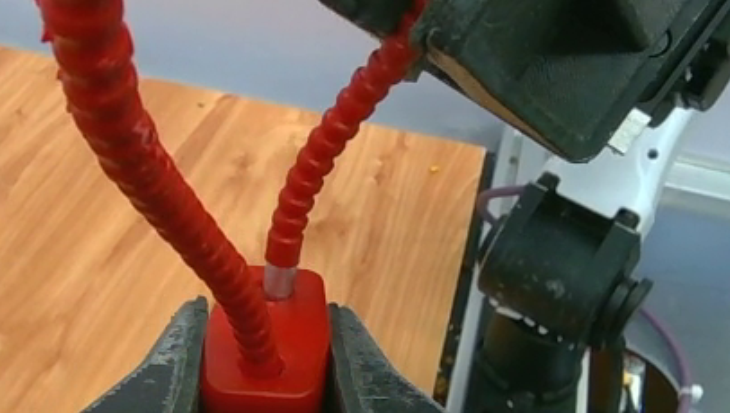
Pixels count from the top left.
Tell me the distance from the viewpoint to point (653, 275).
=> Approximately 640 mm.
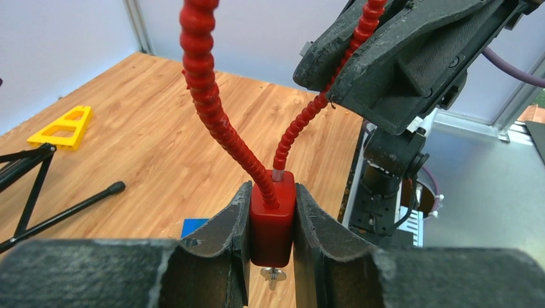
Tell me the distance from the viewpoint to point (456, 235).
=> Approximately 457 mm.
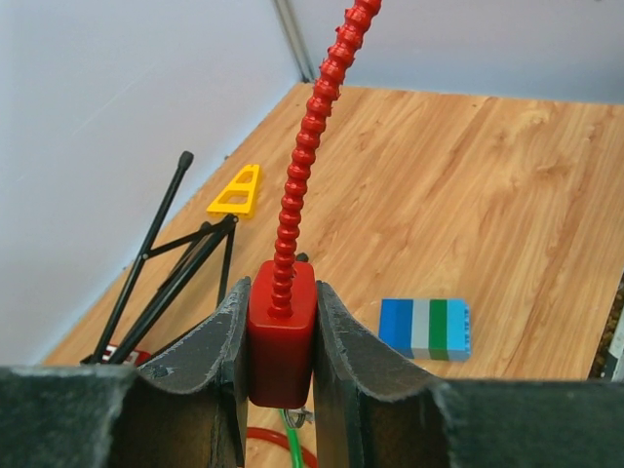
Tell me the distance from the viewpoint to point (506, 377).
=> Approximately 465 mm.
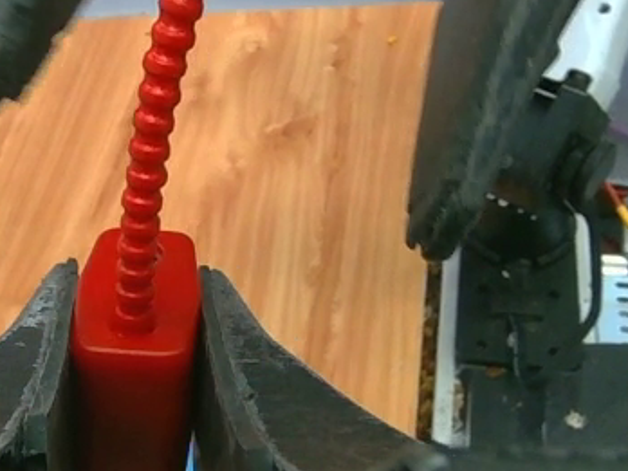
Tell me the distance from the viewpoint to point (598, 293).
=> Approximately 483 mm.
